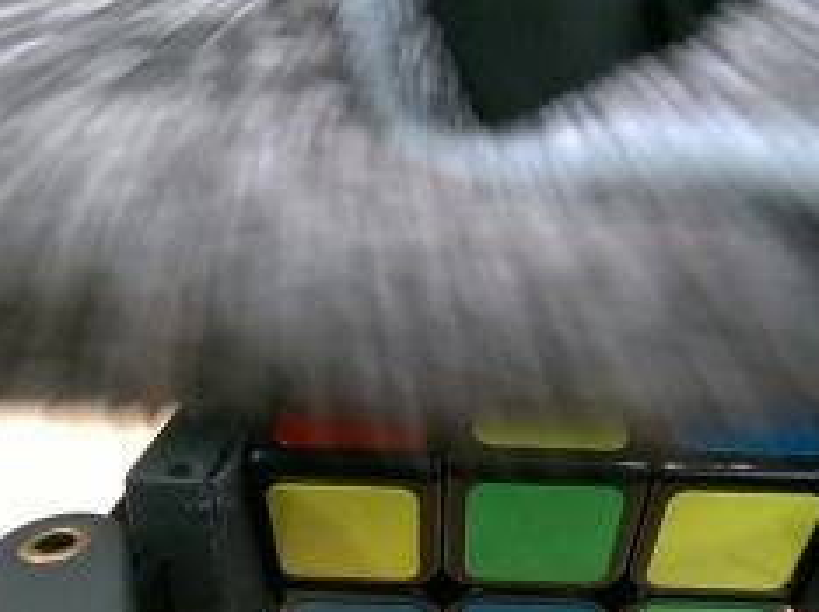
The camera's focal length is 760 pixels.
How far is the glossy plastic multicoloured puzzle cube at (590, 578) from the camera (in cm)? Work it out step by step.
Real size: about 6.0 cm
Edges: (282, 573), (797, 583)
Size in pixels = sqrt((797 - 282)^2 + (583 - 573)^2) = 515 px
Distance = focal length * real size / size in pixels = 760 * 6.0 / 515 = 8.9 cm
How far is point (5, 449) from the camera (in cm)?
27.7
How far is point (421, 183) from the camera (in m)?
0.080
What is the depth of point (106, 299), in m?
0.083
